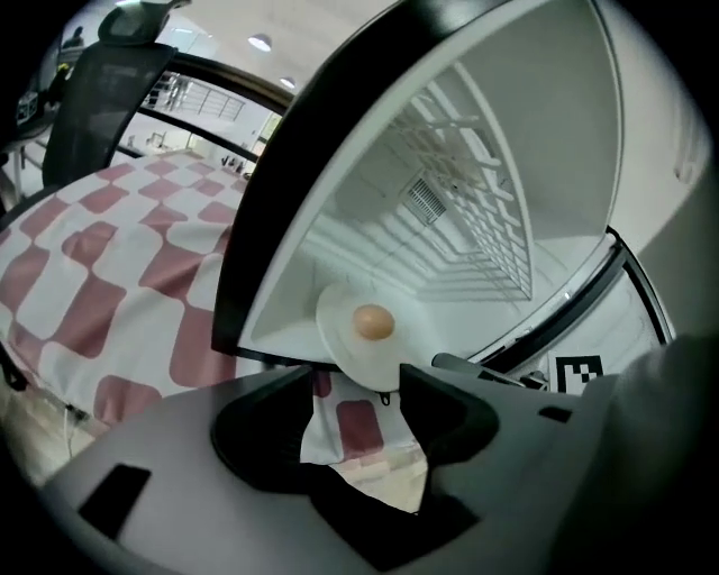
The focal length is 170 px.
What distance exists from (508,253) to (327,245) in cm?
28.8

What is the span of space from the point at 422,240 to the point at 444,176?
16.1cm

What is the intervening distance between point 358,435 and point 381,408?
5.7 centimetres

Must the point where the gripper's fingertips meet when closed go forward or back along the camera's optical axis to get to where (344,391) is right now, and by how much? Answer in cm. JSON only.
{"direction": "forward", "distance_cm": 8.7}

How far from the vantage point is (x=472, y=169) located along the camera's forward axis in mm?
109

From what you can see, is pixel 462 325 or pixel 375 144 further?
pixel 462 325

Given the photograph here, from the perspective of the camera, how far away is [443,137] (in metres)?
0.103

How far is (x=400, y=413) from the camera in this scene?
222 millimetres

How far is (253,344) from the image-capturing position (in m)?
0.121

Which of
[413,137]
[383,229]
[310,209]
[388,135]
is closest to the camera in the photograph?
[310,209]

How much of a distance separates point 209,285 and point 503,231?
0.358 metres

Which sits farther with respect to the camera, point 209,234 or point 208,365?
point 209,234

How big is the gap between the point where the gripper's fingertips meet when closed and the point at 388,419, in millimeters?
171

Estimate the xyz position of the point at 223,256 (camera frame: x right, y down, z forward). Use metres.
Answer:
(-0.199, -0.042, 0.209)

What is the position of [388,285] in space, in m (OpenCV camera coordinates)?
(0.066, 0.001, 0.369)

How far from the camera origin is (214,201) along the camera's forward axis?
0.264 m

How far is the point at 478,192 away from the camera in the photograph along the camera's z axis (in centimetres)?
13.8

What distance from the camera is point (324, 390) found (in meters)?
0.183

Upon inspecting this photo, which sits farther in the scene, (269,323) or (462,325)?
(462,325)

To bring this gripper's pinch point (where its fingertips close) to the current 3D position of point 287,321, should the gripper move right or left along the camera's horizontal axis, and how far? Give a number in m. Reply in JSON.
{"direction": "left", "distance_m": 0.076}

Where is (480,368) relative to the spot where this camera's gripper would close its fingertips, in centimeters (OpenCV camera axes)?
(10.3, 2.3, 1.6)

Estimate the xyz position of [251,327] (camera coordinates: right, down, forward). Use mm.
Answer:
(-74, 29, 105)

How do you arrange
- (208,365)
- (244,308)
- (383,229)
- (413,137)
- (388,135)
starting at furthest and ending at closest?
(383,229), (388,135), (413,137), (208,365), (244,308)

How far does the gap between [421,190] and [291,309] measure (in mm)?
275

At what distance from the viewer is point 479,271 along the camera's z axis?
32.3cm

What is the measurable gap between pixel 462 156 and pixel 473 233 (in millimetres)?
217

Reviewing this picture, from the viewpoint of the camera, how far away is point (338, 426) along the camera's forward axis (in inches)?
6.31
